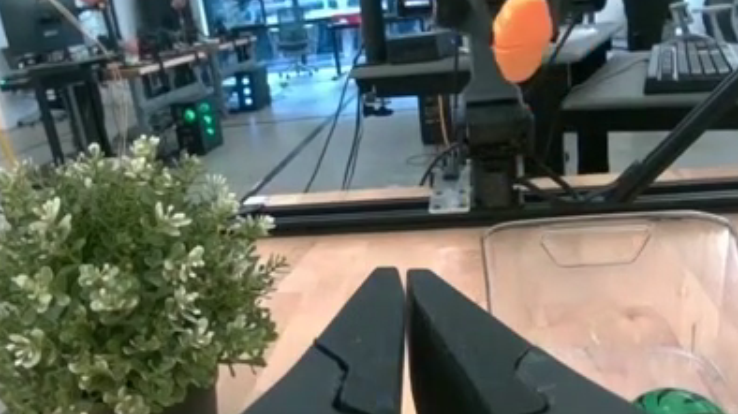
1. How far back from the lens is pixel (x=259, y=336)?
33.1 cm
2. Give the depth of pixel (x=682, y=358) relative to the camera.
45.4 cm
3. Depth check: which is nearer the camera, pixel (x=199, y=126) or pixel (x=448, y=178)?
pixel (x=448, y=178)
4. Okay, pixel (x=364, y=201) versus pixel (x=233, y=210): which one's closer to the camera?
pixel (x=233, y=210)
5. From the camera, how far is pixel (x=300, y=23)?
515.0 cm
